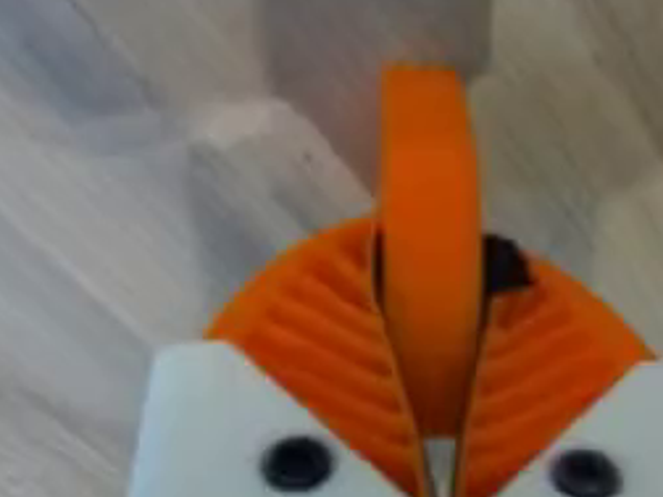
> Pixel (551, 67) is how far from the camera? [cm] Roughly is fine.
24
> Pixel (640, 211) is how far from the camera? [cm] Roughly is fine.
26
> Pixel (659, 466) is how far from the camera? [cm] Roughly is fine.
13
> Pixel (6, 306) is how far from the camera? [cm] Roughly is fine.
26
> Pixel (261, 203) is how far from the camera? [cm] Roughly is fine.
25
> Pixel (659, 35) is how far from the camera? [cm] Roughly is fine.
23
